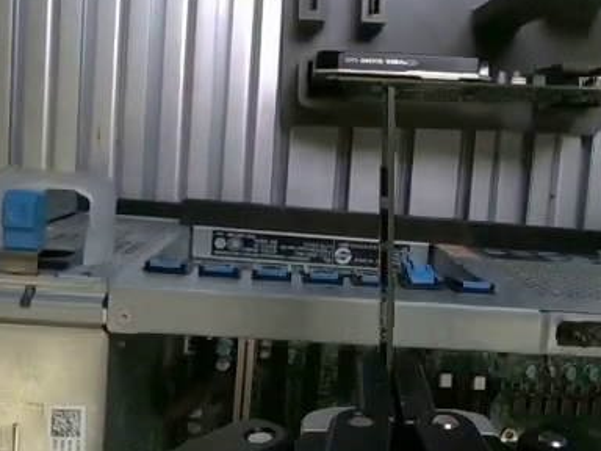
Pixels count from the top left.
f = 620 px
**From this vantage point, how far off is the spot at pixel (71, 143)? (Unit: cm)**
37.5 centimetres

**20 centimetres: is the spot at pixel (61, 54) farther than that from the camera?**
yes

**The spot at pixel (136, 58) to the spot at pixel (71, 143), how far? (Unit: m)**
0.064 metres

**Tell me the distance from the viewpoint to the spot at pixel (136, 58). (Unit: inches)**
14.6 inches

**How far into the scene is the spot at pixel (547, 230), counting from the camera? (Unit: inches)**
14.9 inches

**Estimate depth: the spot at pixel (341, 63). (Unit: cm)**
30.1 centimetres

